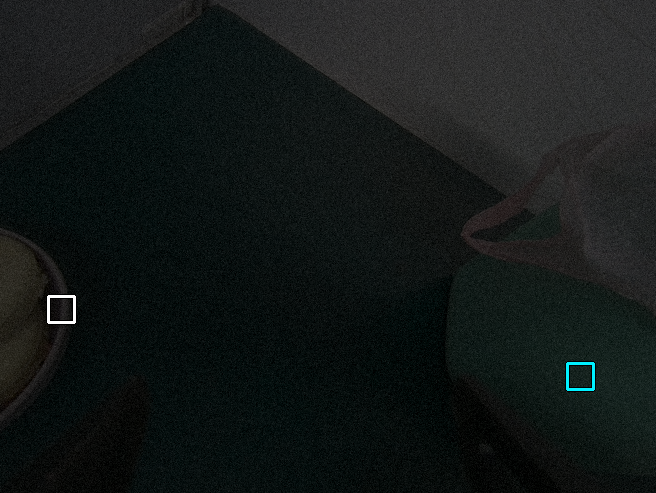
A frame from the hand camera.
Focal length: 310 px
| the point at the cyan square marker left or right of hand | Right. |
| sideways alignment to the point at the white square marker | 147 mm to the left. |
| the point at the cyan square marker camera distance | 230 mm. |
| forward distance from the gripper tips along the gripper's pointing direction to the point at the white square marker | 86 mm. |
